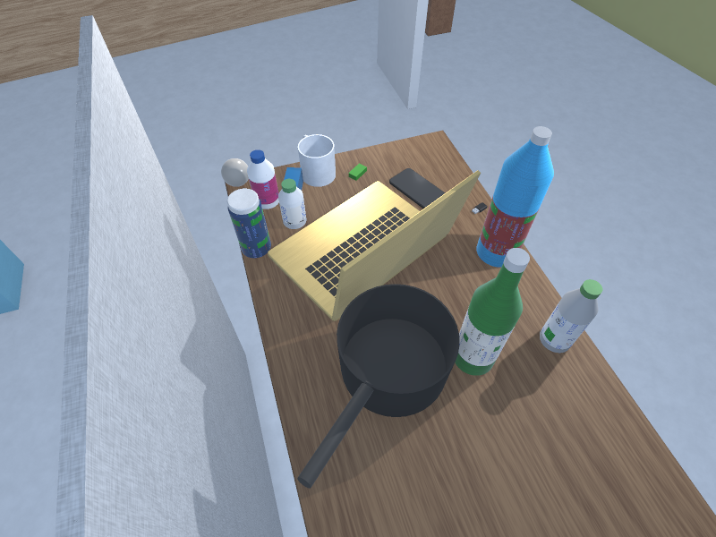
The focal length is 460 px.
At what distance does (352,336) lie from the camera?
0.871 metres

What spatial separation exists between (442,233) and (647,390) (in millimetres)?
1335

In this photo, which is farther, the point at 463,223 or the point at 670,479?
the point at 463,223

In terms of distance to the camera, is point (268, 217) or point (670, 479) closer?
point (670, 479)

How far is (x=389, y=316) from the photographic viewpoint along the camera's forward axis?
890 millimetres

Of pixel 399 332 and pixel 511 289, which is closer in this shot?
pixel 511 289

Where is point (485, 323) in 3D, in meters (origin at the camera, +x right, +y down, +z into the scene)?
(0.192, 0.083, 0.693)

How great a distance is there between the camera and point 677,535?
0.682 meters

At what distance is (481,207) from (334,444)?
66.0cm

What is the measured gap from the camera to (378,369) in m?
0.836

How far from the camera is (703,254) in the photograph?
2159mm

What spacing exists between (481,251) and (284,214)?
1.419 feet

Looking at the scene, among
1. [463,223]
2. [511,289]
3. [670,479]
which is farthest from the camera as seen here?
[463,223]

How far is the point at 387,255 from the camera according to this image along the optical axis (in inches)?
32.09

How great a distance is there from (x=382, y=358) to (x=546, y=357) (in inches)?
11.92

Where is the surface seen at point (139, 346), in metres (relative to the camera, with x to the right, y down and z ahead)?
(-0.269, 0.096, 0.567)

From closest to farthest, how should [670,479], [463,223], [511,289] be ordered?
1. [511,289]
2. [670,479]
3. [463,223]

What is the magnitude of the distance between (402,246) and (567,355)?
1.209 feet

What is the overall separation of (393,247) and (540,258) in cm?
156.2

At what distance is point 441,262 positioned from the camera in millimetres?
984

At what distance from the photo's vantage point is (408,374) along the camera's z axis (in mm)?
830

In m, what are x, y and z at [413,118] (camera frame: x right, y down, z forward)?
(0.332, -0.904, 2.784)

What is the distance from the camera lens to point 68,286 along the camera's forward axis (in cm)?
46.1
